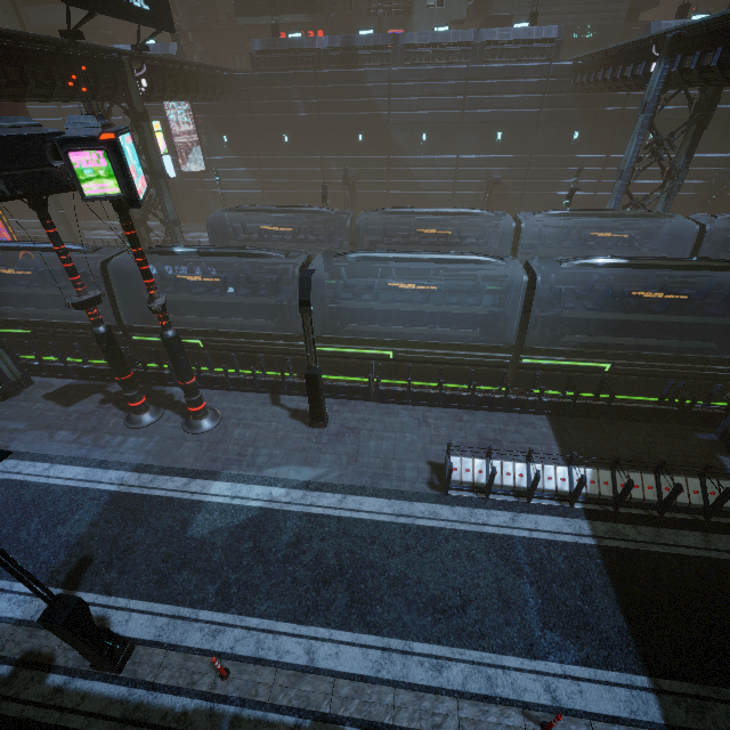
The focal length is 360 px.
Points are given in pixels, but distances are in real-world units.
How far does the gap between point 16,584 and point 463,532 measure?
1164 centimetres

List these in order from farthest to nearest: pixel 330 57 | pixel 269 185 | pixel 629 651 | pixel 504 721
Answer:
pixel 269 185
pixel 330 57
pixel 629 651
pixel 504 721

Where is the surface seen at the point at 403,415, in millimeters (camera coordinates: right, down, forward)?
(1462, 1943, 13969)

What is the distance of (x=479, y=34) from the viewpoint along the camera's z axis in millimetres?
27516

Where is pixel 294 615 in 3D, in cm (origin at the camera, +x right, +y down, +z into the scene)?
(-165, 588, 857)

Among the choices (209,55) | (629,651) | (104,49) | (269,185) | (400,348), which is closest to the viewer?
(629,651)

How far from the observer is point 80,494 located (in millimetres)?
11367

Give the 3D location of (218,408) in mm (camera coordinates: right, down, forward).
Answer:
(-5785, 1733, 14406)

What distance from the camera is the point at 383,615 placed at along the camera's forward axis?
28.0 feet

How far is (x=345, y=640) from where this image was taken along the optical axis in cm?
816

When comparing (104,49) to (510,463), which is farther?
(104,49)

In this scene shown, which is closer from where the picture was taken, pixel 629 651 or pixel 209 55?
pixel 629 651

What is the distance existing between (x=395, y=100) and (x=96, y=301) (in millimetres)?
28775

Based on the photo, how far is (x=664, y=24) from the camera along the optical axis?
25.8 m

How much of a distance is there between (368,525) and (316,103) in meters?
33.5

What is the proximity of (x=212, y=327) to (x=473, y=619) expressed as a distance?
44.8ft

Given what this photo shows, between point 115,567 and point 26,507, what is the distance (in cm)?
414

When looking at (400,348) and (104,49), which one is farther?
(104,49)

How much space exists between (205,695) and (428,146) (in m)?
36.0

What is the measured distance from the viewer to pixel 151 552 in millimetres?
9844

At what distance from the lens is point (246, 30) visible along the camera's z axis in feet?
125

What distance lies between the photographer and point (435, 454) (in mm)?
12406

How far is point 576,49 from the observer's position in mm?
34719
